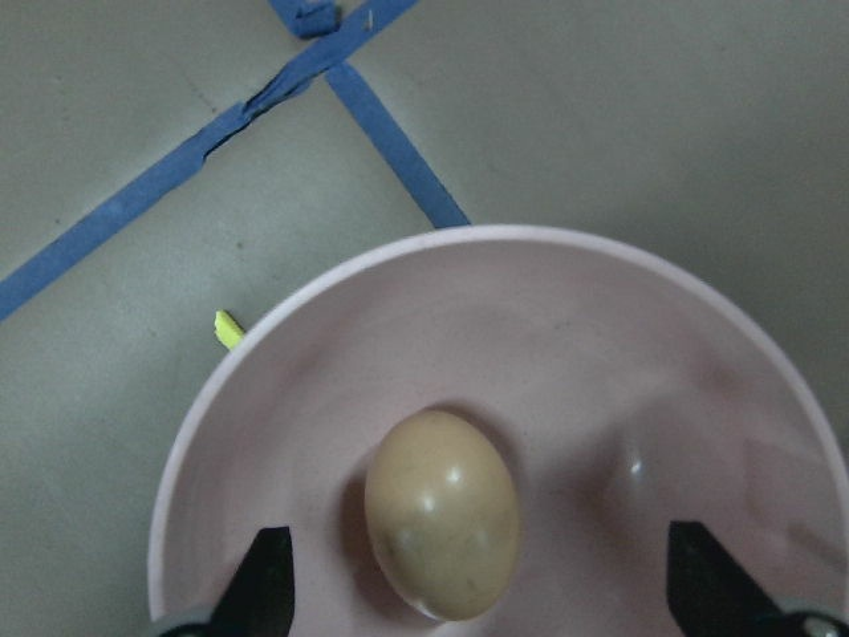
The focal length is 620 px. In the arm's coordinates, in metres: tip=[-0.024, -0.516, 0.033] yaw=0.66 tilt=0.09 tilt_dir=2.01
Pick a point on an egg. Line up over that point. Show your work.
Egg: at (441, 530)
Spot straight below the gripper: (475, 538)
Gap right in the picture ≈ -0.008 m
Gap up in the picture ≈ 0.003 m
Picture right, in the arm's axes = (cos(yaw), sin(yaw)) = (cos(0.66), sin(0.66)) = (0.790, 0.613)
Picture up, in the arm's axes = (-sin(yaw), cos(yaw)) = (-0.613, 0.790)
Move = gap right · picture right + gap up · picture up = -0.008 · (0.790, 0.613) + 0.003 · (-0.613, 0.790) = (-0.008, -0.003) m
Goal = tip + move = (-0.024, -0.516) + (-0.008, -0.003) = (-0.032, -0.519) m
Distance to move = √((-0.008)² + (-0.003)²) = 0.009 m
Already lined up (within 0.02 m)? 0.009 < 0.02, so yes
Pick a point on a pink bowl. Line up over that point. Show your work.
Pink bowl: at (597, 331)
Spot straight below the gripper: (475, 538)
Gap right in the picture ≈ 0.034 m
Gap up in the picture ≈ 0.053 m
Picture right, in the arm's axes = (cos(yaw), sin(yaw)) = (cos(0.66), sin(0.66)) = (0.790, 0.613)
Picture up, in the arm's axes = (-sin(yaw), cos(yaw)) = (-0.613, 0.790)
Move = gap right · picture right + gap up · picture up = 0.034 · (0.790, 0.613) + 0.053 · (-0.613, 0.790) = (-0.006, 0.063) m
Goal = tip + move = (-0.024, -0.516) + (-0.006, 0.063) = (-0.030, -0.453) m
Distance to move = √((-0.006)² + 0.063²) = 0.063 m
Already lined up (within 0.02 m)? 0.063 ≥ 0.02, so no
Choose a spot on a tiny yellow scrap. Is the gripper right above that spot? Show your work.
Tiny yellow scrap: at (231, 328)
Spot straight below the gripper: (475, 538)
Gap right in the picture ≈ -0.073 m
Gap up in the picture ≈ 0.055 m
Picture right, in the arm's axes = (cos(yaw), sin(yaw)) = (cos(0.66), sin(0.66)) = (0.790, 0.613)
Picture up, in the arm's axes = (-sin(yaw), cos(yaw)) = (-0.613, 0.790)
Move = gap right · picture right + gap up · picture up = -0.073 · (0.790, 0.613) + 0.055 · (-0.613, 0.790) = (-0.091, -0.001) m
Goal = tip + move = (-0.024, -0.516) + (-0.091, -0.001) = (-0.115, -0.517) m
Distance to move = √((-0.091)² + (-0.001)²) = 0.091 m
Lined up (within 0.02 m)? 0.091 ≥ 0.02, so no
